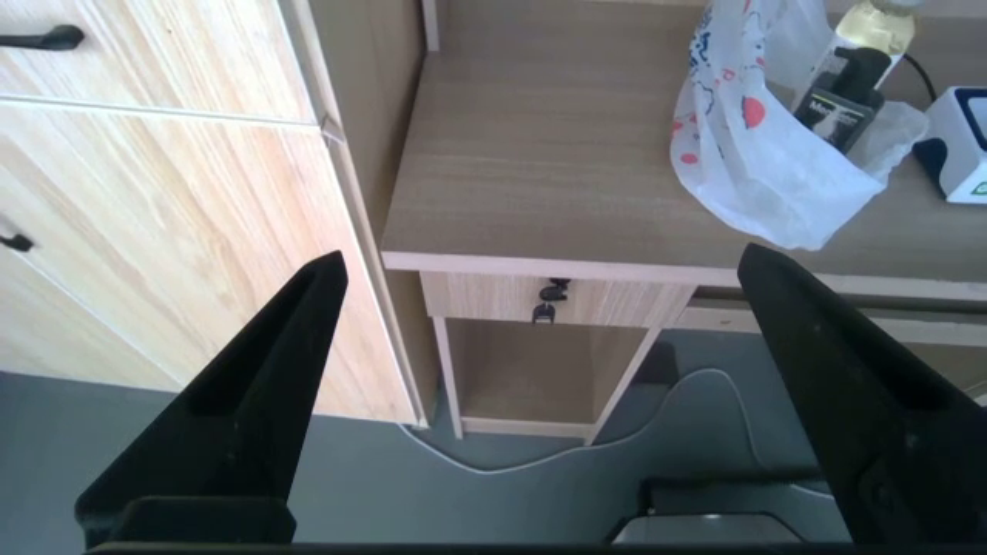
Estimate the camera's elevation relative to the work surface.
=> 37.2 cm
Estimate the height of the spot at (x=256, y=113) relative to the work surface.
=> 11.3 cm
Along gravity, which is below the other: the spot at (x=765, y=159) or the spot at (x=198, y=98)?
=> The spot at (x=765, y=159)
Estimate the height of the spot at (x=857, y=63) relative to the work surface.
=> 12.4 cm
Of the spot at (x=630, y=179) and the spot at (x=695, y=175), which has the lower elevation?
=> The spot at (x=630, y=179)
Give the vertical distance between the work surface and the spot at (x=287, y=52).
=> 16.8 cm
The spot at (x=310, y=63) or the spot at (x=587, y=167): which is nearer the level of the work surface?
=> The spot at (x=587, y=167)
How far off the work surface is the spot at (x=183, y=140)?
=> 7.9 cm
